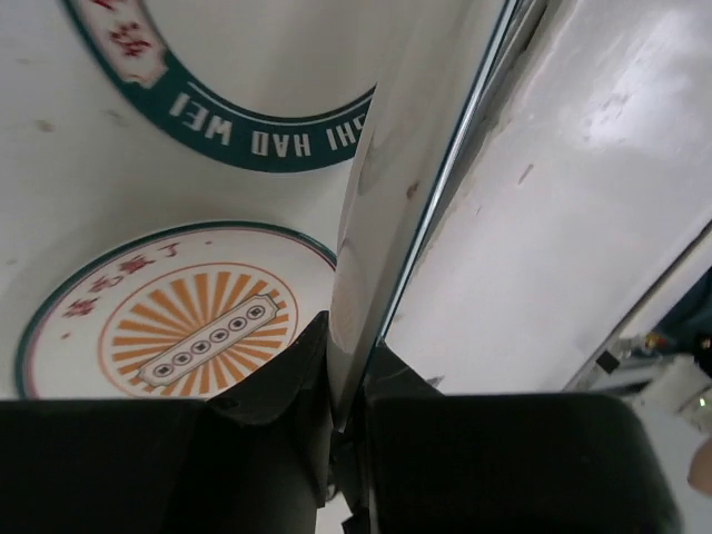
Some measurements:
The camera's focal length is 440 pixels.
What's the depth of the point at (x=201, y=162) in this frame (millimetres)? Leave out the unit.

215

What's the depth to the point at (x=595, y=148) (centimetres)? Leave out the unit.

35.3

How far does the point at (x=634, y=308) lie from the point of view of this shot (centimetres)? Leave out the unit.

64.7

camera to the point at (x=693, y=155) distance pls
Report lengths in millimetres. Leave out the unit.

439

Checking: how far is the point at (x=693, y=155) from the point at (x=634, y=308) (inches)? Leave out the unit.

11.0

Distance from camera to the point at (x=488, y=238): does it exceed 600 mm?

no

